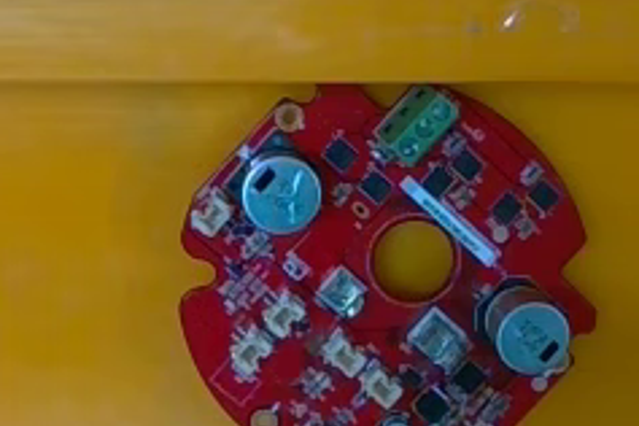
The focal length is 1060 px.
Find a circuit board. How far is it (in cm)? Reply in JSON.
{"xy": [297, 330], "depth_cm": 23.8}
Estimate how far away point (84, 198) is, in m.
0.240
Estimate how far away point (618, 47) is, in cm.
16.8
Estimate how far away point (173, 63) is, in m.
0.169
